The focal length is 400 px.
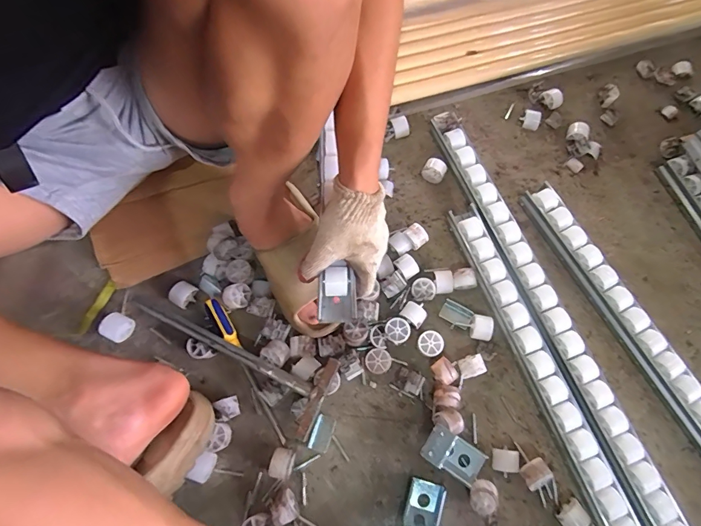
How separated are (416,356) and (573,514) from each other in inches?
10.79

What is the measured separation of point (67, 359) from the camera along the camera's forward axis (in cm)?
45.6

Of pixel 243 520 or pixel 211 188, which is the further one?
pixel 211 188

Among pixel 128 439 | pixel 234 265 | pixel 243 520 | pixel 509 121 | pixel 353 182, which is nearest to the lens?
pixel 353 182

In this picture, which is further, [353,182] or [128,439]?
[128,439]

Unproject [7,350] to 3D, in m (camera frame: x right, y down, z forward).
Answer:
(-0.346, 0.090, 0.440)

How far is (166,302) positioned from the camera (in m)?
0.591

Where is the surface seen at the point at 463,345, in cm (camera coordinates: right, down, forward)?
(16.7, 12.1, 56.3)

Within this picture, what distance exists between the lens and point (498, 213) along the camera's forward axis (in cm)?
58.7

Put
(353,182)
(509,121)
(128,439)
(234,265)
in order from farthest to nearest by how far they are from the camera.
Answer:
(509,121) → (234,265) → (128,439) → (353,182)

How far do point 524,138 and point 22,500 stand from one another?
2.476ft

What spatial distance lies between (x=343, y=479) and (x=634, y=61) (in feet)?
2.927

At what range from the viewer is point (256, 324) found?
1.950 feet

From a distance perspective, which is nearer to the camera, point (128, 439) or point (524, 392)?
point (128, 439)

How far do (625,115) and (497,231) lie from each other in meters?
0.399

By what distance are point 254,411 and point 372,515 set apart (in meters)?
0.202

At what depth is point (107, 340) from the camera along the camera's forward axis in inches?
22.86

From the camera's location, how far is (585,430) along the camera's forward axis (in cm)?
48.2

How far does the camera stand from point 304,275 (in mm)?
458

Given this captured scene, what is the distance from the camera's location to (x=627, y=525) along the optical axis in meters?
0.446

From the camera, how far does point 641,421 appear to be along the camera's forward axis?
1.688 feet

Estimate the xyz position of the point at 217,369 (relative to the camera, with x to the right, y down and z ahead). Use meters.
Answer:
(-0.185, 0.150, 0.580)

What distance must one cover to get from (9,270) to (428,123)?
687 mm
